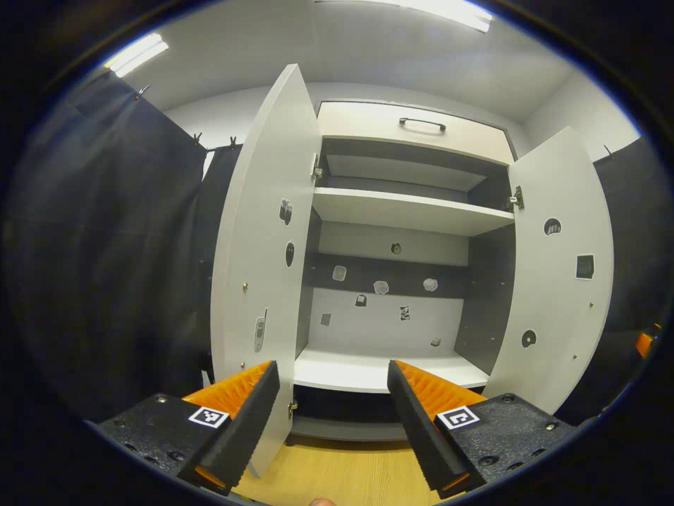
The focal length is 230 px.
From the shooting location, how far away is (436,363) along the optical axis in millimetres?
191

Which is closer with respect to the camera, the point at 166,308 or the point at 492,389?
the point at 492,389

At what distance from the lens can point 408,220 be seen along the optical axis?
0.207 meters

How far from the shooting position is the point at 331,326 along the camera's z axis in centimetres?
24.2

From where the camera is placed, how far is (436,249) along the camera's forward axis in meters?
0.236

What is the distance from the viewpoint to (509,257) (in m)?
0.148

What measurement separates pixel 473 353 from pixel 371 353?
0.113 metres

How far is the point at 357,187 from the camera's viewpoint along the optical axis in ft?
0.830

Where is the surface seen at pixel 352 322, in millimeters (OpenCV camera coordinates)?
(18, 89, 240)

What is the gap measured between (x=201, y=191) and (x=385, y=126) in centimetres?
31.8

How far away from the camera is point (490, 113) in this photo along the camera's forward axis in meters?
0.261

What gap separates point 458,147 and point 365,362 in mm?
244

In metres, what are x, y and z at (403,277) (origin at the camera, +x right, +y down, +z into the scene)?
(0.073, 0.030, 0.239)

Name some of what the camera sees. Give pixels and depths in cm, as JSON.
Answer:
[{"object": "dark handle", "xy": [422, 124], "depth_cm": 15.2}, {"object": "white shoe cabinet", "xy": [404, 211], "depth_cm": 17.7}]

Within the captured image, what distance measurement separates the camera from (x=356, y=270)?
246 millimetres

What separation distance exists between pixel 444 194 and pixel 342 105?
0.162 metres

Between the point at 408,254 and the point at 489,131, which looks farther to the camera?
the point at 408,254

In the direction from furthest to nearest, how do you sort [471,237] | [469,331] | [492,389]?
[471,237] > [469,331] > [492,389]
